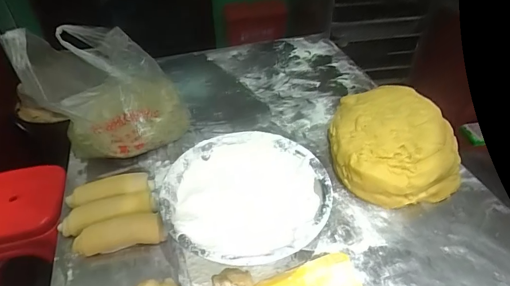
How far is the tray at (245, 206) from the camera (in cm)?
62.1
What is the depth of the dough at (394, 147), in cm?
72.0
